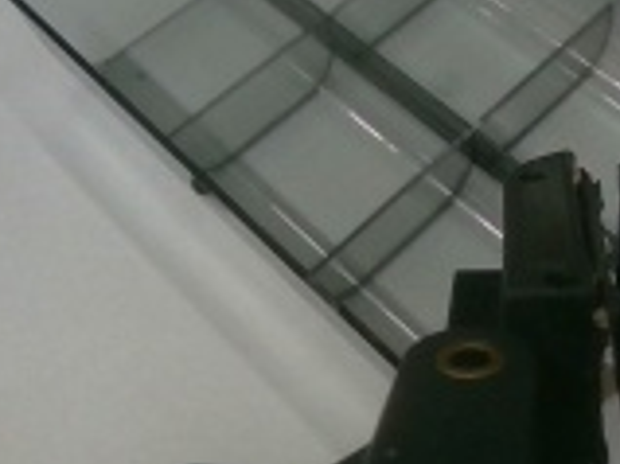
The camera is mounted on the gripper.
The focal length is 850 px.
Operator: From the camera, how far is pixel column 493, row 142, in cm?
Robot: That's 23.3 centimeters.
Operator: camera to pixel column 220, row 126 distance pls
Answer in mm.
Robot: Approximately 252 millimeters.
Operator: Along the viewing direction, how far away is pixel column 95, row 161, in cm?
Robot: Approximately 27.5 centimeters.
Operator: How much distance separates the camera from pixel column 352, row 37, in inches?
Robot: I'd estimate 10.2 inches.
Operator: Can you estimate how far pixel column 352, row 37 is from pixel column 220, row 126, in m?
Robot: It comes to 0.048 meters.
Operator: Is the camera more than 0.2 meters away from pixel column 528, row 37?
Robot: Yes
